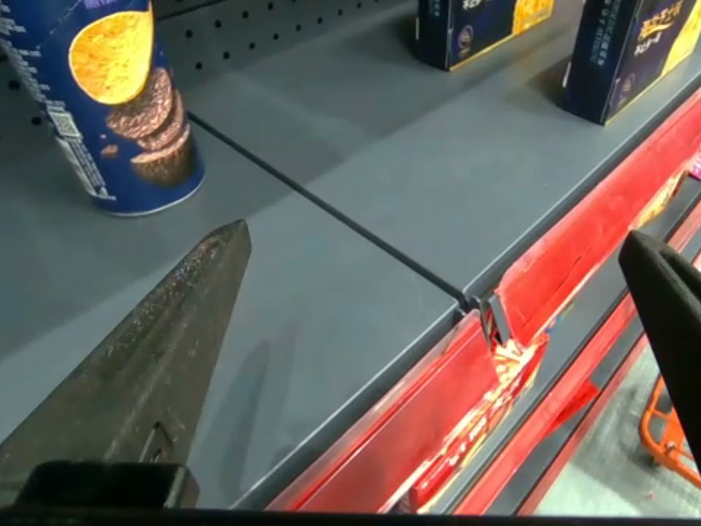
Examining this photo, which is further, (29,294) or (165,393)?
(29,294)

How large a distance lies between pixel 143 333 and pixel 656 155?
351 mm

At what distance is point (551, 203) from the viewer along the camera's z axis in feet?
0.893

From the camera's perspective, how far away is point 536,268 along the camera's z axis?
0.248 m

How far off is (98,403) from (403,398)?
0.147 metres

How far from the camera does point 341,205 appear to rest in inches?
10.97

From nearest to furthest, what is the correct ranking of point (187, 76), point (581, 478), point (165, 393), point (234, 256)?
point (165, 393)
point (234, 256)
point (187, 76)
point (581, 478)

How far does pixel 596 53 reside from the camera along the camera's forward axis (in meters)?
0.304

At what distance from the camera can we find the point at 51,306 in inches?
9.46

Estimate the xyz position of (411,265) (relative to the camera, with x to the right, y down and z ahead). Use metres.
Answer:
(0.032, 0.001, 0.246)

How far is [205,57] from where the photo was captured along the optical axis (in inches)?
14.44

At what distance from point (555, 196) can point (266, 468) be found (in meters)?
0.216

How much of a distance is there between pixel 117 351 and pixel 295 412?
0.120m

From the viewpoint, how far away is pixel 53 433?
0.073 m

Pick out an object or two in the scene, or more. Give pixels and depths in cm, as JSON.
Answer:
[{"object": "shelf", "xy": [354, 307], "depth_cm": 23.0}]

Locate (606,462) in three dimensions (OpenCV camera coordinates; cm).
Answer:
(56.8, 44.3, 99.3)

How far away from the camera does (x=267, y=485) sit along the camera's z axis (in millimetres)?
178

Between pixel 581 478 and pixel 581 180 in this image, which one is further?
pixel 581 478
